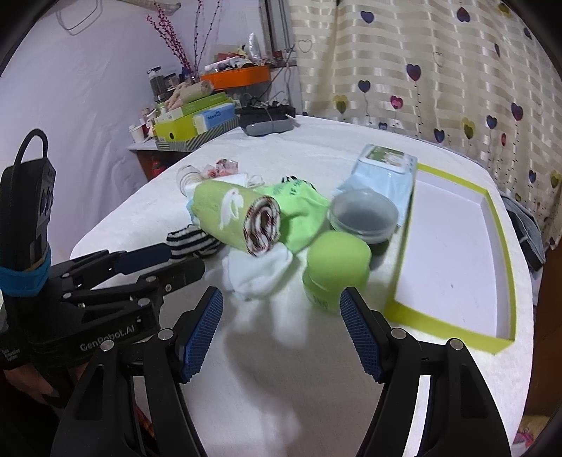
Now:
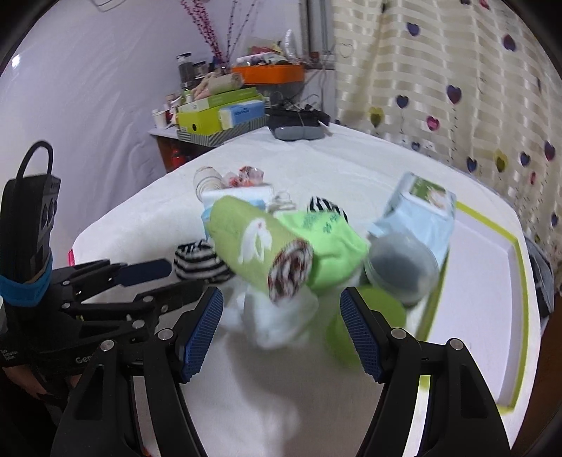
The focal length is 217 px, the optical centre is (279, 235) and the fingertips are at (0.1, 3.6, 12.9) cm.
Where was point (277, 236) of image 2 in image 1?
[248, 197]
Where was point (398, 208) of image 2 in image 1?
[355, 171]
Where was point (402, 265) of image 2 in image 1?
[363, 213]
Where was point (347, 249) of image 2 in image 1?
[311, 206]
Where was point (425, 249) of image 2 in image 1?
[384, 199]
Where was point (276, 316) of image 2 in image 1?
[256, 266]
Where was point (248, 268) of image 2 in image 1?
[228, 230]
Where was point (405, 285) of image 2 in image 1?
[367, 228]
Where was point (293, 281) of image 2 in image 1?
[266, 234]
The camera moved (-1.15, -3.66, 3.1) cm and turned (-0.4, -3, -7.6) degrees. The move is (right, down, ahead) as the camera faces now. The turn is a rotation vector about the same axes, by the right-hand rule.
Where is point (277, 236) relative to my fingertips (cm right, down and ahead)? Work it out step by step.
Match in image 1: (248, 197)
Lens distortion: small
Corrected for the turn = (248, 197) rotated by (0.4, 3, 7.6) degrees = (265, 193)
Shift in y = 193 − 236 = -43 px
Pixels from centre = 193 − 235 = -42 px
Depth = (focal length × move down − pixels from centre × move ahead) ÷ shift = (217 × (-3.66) − (-42) × 3.1) ÷ (-43) = (-794.22 − (-130.2)) ÷ (-43) = -664.02 ÷ (-43) = 15.4 cm
Right of the camera = (x − centre x) × depth ÷ focal length = (277 − 279) × 15.4 ÷ 217 = -0.1 cm
Down from the camera = (y − centre y) × depth ÷ focal length = (236 − 235) × 15.4 ÷ 217 = 0.1 cm
From the fingertips = (right, down, depth) − fingertips = (-0.1, 0.1, 15.4) − (0.1, 3.6, 12.9) = (-0.2, -3.5, 2.5) cm
Would the fingertips close on that exact spot? no
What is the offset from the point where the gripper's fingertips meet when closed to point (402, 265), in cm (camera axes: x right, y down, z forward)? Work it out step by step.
Match in image 1: (363, 213)
Lens distortion: too large to triangulate
Depth by eye ≈ 16.2 cm
Right of the camera ≈ 10.5 cm
Down from the camera ≈ 2.5 cm
From the fingertips = (right, down, depth) − fingertips = (10.5, 2.5, 16.2) − (0.1, 3.6, 12.9) = (10.4, -1.1, 3.3) cm
Would the fingertips close on that exact spot? no
